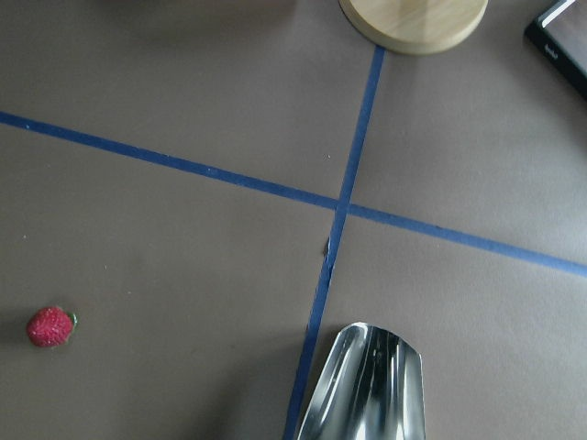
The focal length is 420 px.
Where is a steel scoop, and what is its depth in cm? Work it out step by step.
Location: (368, 398)
Edges: (318, 381), (421, 381)
Size in the image = 421 − 318 = 103 px
Real size ≈ 8.3 cm
Depth = focal length × real size ÷ size in the image = 420 × 8.3 ÷ 103 = 33.8 cm
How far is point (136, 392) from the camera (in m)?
0.344
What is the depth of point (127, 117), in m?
0.379
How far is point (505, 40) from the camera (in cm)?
40.8
